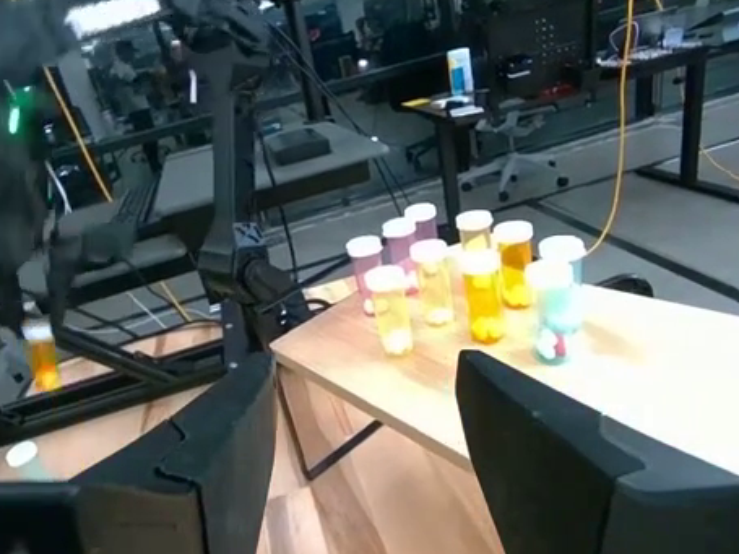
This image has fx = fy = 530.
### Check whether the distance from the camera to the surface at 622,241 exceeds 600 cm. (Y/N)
N

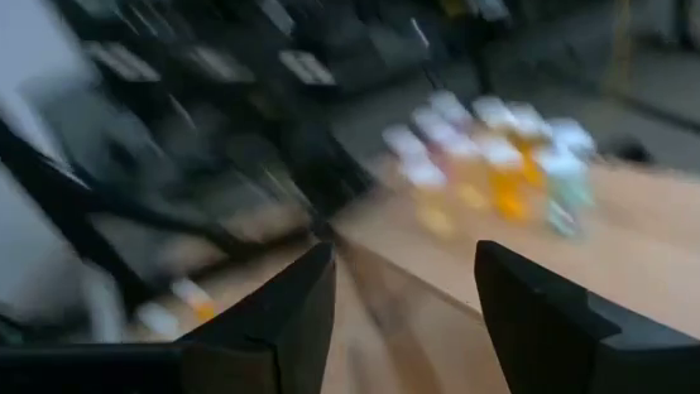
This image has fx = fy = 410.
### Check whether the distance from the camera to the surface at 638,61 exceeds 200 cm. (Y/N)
Y

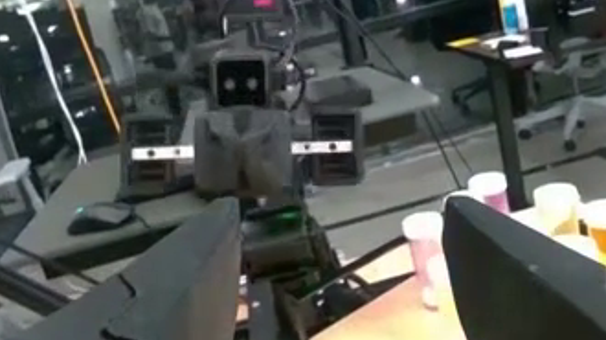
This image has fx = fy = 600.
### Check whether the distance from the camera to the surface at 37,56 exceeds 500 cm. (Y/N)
N

